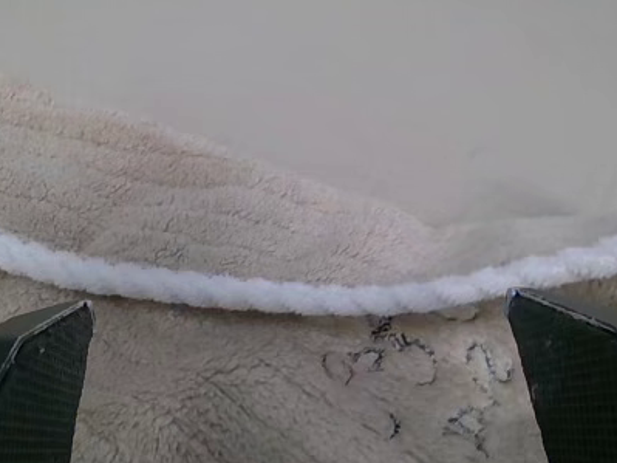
Input: What's the range from the camera to pixel column 589, row 322 in mm? Digits only.
Output: 84
Input: How far apart, point to point, are pixel column 611, row 454 and pixel column 37, row 406 in mm? Digits only.
Output: 72
Input: Depth to pixel column 37, row 406, please. I need it in mm. Digits only.
Output: 74
